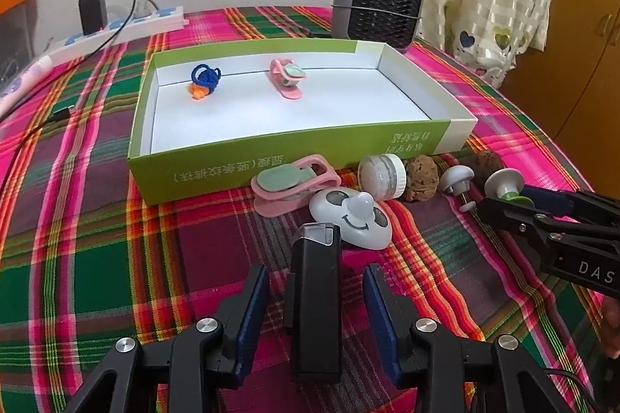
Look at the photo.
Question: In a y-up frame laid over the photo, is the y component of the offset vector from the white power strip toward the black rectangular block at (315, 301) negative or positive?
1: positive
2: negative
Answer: 2

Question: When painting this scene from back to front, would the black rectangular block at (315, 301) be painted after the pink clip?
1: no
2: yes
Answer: 2

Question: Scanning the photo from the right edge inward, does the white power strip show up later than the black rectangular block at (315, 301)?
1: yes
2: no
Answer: 1

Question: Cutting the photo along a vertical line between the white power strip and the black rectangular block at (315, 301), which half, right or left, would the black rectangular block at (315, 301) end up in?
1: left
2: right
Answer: 2

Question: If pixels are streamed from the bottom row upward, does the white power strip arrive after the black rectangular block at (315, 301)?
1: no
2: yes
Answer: 2

